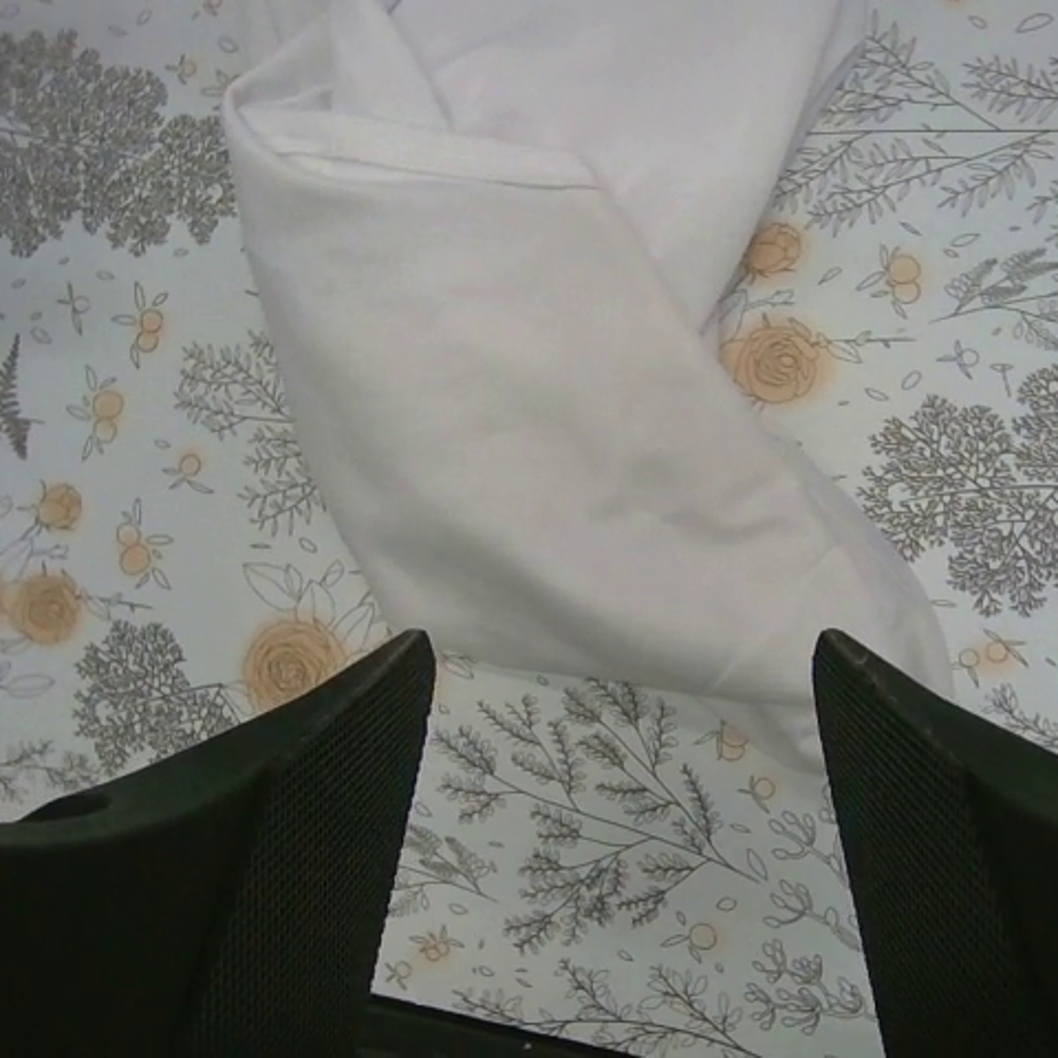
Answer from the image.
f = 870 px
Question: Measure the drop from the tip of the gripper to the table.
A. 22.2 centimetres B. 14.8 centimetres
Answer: B

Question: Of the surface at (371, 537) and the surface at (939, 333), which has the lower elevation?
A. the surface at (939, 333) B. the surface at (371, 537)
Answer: A

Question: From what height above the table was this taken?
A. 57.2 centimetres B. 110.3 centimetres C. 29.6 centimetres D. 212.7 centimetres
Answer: C

